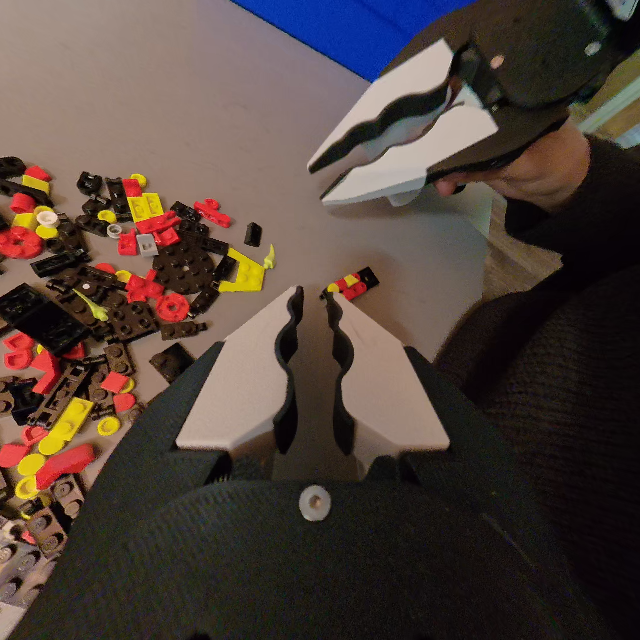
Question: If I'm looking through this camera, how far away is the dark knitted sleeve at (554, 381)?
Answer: Maybe 15.6 cm.

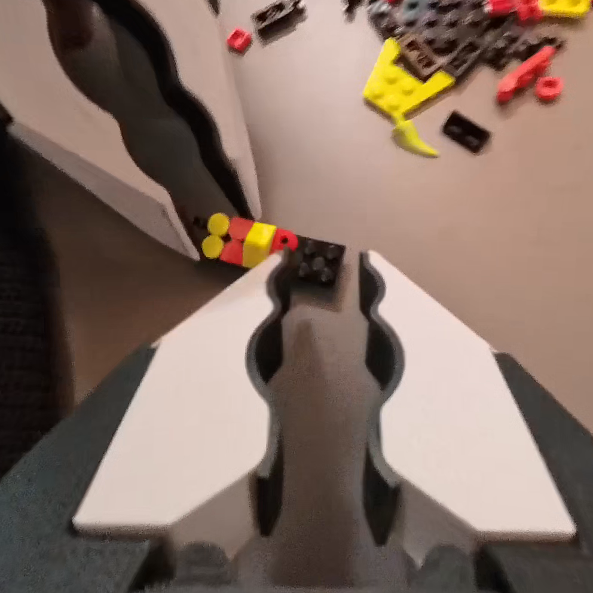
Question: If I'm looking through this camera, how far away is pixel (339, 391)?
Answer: Maybe 16.3 cm.

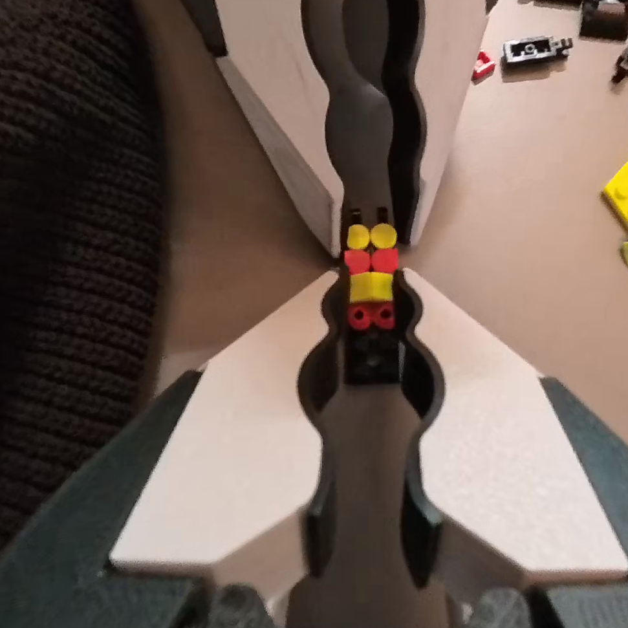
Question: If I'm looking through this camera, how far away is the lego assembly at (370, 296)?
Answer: Maybe 15.2 cm.

